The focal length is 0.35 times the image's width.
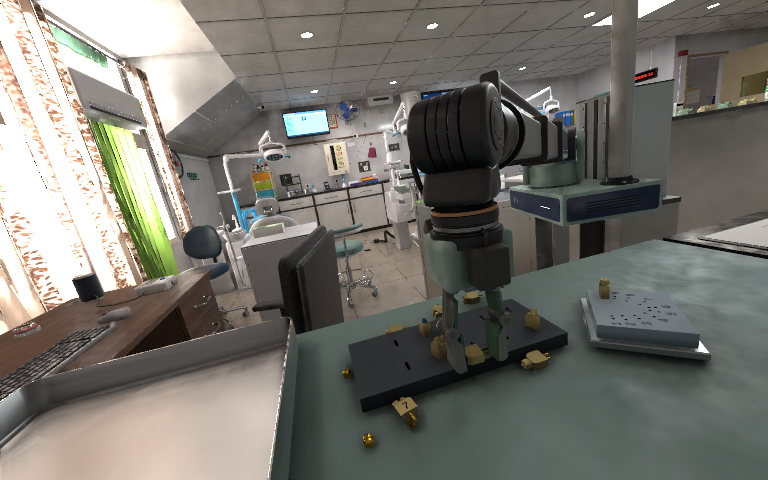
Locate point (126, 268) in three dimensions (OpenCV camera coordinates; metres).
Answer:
(-1.899, 0.210, 2.159)

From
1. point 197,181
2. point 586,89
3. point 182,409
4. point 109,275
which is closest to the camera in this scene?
point 182,409

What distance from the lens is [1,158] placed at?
4.761 feet

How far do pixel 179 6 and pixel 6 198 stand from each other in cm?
204.1

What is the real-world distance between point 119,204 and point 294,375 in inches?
114.74

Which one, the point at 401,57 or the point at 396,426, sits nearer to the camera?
the point at 396,426

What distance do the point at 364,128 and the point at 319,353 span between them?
5.690m

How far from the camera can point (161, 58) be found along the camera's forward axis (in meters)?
3.226

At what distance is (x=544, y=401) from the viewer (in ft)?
0.982

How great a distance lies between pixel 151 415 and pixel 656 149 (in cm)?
133.3

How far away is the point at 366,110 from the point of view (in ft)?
18.294

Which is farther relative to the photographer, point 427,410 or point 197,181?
point 197,181

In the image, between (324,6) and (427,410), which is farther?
(324,6)

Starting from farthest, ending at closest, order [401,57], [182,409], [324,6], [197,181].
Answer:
[197,181] > [401,57] > [324,6] > [182,409]

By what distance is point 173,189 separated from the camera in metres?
3.172

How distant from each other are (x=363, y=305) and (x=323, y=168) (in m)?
3.729

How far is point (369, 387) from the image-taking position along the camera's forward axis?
13.11 inches

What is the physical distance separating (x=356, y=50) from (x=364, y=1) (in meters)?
0.954

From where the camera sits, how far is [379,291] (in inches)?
110.80

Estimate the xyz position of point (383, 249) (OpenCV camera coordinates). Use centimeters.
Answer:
(-0.7, 13.7, 421.2)

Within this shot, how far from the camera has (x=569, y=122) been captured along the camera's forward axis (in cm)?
639.2

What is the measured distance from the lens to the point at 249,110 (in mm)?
4698

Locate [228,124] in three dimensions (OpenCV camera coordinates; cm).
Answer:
(-242.0, -179.8, 455.5)
